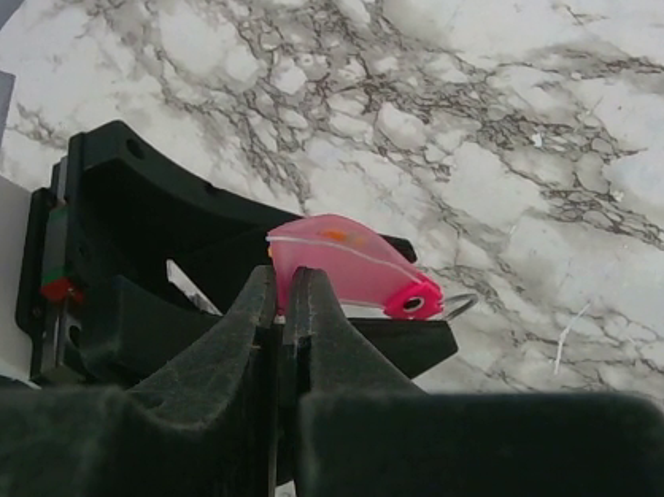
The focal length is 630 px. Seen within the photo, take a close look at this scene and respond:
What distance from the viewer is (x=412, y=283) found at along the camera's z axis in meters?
0.208

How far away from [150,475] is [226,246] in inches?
6.95

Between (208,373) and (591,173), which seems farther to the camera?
(591,173)

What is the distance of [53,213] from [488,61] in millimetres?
301

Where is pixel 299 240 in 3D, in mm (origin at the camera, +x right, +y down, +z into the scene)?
(-9, -2, 168)

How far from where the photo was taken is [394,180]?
0.388 metres

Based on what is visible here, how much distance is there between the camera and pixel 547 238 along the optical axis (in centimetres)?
35.1

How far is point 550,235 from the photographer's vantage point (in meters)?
0.351

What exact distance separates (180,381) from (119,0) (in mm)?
505

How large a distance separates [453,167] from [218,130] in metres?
0.169

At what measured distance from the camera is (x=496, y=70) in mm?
387

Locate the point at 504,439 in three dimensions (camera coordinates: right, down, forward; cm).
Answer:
(0.9, 1.0, 3.4)

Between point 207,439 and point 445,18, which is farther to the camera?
point 445,18

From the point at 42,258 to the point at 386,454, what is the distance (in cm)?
15.6

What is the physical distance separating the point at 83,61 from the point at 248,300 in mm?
455

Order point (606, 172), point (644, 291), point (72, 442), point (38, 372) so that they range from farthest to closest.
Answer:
point (606, 172), point (644, 291), point (38, 372), point (72, 442)

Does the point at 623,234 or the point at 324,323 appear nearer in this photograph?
the point at 324,323

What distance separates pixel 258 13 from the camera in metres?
0.457

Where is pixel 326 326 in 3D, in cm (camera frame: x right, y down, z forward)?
(-0.1, 1.3, 10.5)

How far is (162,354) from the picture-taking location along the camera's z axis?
0.153m

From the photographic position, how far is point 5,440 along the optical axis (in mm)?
34

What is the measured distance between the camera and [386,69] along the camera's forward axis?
411 millimetres

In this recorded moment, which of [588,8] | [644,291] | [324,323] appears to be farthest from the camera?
[588,8]
